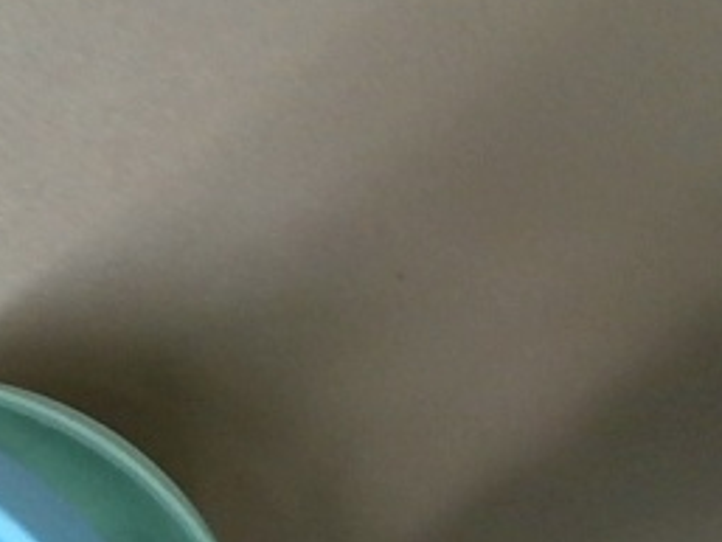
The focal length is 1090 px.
- pixel <605, 113> depth estimate: 0.249 m
- pixel <664, 400> distance to camera: 0.255 m
- sensor-to-pixel <150, 43> distance: 0.243 m
- Euclidean distance pixel <664, 400> to pixel <633, 380>: 0.009 m
- estimated depth of pixel <633, 380>: 0.254 m
